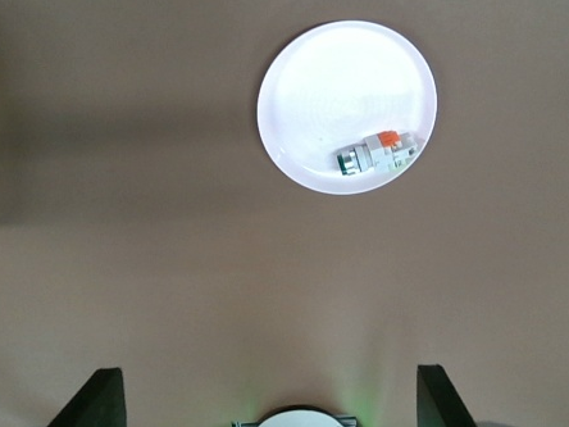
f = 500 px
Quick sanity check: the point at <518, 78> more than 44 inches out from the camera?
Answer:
no
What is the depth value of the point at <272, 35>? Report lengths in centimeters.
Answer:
The depth is 47.9 centimeters.
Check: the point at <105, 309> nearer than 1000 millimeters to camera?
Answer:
yes
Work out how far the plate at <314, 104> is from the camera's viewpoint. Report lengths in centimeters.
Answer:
That's 51.0 centimeters.
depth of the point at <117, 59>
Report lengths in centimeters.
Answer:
Estimated at 48.8 centimeters.
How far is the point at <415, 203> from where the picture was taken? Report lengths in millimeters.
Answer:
The point at <415, 203> sits about 576 millimeters away.
